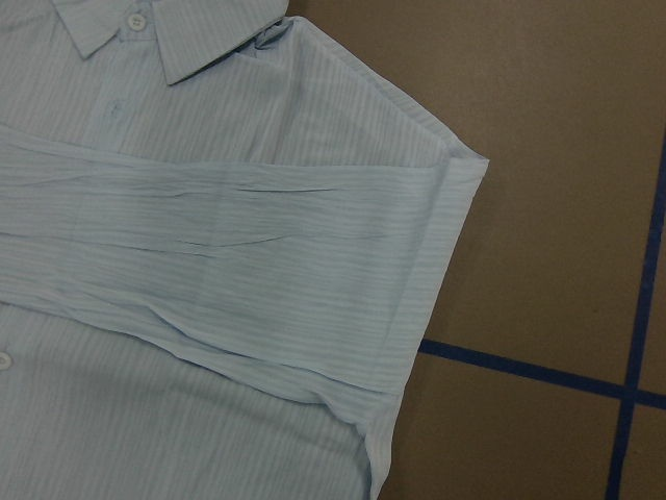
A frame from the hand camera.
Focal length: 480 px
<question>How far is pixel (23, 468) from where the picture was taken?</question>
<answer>I'd say 314 mm.</answer>
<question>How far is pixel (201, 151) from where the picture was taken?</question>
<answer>I'd say 348 mm.</answer>
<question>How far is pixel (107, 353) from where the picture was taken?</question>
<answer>I'd say 323 mm.</answer>
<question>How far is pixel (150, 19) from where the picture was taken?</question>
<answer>I'd say 357 mm.</answer>
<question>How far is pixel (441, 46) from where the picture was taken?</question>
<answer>I'd say 366 mm.</answer>
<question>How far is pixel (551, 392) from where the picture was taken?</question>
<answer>I'd say 335 mm.</answer>
